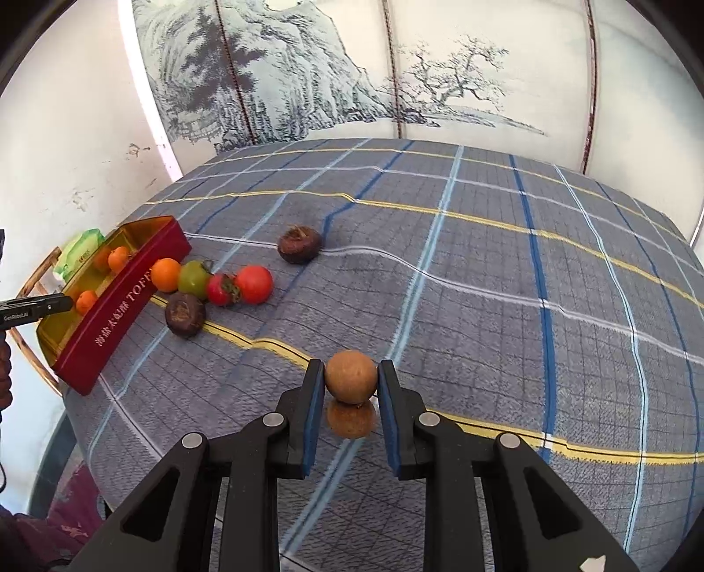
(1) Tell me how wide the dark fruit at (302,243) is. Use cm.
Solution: 3.8 centimeters
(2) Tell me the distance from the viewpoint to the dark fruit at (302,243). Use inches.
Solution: 9.2 inches
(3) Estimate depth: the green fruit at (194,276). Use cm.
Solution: 21.0 centimeters
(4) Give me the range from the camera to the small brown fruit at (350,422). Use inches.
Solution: 4.3 inches
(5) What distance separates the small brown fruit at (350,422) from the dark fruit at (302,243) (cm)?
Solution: 16.6 centimeters
